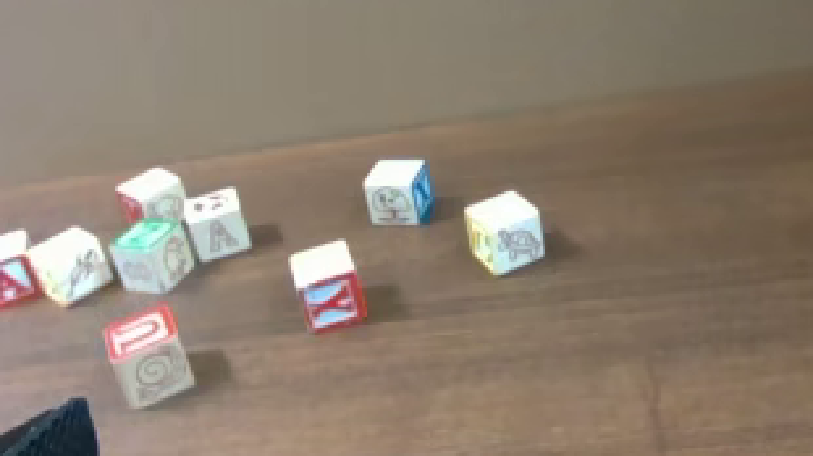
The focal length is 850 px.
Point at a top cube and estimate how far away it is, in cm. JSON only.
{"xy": [399, 179], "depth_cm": 50.6}
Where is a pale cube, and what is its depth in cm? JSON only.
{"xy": [69, 260], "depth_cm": 47.8}
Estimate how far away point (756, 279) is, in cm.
42.0
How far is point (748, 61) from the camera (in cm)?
63.9
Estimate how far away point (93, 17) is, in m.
0.599
